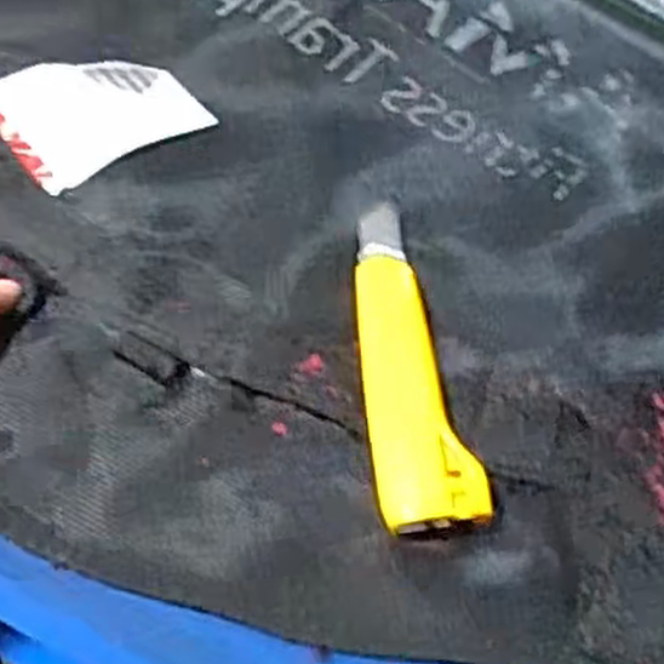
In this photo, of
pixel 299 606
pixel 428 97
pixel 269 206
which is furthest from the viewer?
pixel 428 97

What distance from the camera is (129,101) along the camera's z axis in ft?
1.656

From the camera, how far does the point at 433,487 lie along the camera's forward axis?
35.2cm

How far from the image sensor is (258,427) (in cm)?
39.0

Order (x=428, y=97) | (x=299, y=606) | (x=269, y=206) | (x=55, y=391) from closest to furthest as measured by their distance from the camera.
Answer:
(x=299, y=606) < (x=55, y=391) < (x=269, y=206) < (x=428, y=97)

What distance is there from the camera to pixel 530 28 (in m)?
0.541

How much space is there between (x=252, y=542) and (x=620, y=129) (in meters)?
0.293

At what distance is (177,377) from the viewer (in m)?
0.402

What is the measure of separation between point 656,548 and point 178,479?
0.612 feet

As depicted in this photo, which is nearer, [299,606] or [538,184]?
[299,606]

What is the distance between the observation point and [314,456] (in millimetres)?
381

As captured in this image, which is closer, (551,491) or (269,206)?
(551,491)

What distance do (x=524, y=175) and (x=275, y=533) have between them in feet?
0.749

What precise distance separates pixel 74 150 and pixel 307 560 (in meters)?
0.239

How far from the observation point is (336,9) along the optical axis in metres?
0.542

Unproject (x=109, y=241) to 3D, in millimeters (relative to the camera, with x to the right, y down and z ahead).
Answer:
(-98, -39, 450)

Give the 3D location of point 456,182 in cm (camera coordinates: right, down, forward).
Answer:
(6.2, -7.3, 47.4)

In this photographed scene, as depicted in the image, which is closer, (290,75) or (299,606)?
(299,606)

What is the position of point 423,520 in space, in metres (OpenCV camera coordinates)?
(0.034, 0.070, 0.347)

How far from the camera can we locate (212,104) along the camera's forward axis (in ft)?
1.657

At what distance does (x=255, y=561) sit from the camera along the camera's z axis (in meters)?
0.354

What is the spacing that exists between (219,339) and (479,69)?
22.1 cm

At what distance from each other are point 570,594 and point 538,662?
2.8 centimetres
